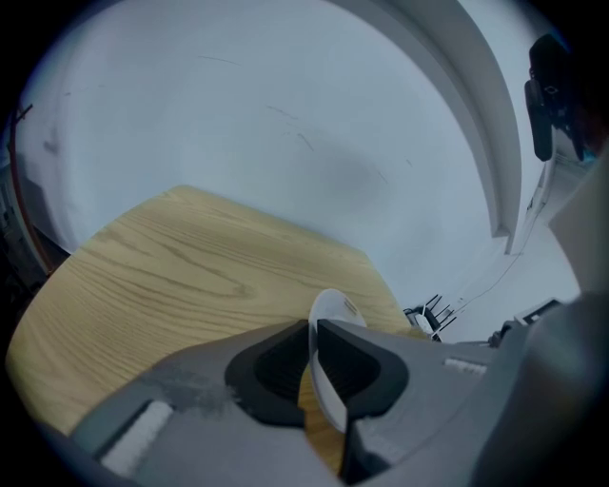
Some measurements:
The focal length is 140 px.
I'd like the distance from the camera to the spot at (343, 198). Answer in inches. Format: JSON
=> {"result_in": 15.0}
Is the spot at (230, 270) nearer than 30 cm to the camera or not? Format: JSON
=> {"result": true}
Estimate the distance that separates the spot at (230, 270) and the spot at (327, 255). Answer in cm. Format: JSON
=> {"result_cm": 22.0}
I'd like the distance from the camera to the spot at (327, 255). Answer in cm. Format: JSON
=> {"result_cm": 33.6}
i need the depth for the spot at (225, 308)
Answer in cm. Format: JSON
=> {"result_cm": 13.3}
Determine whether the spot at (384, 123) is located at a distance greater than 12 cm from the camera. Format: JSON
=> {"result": true}
